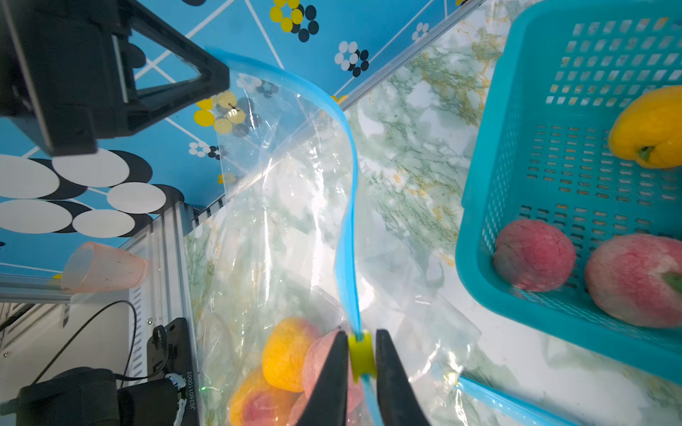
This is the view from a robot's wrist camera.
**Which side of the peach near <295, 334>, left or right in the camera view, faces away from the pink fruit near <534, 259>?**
left

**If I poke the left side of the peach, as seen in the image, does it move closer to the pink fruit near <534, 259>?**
yes

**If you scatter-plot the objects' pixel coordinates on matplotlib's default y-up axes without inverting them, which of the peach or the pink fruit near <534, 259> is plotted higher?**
the peach

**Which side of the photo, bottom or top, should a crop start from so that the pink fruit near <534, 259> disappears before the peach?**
top

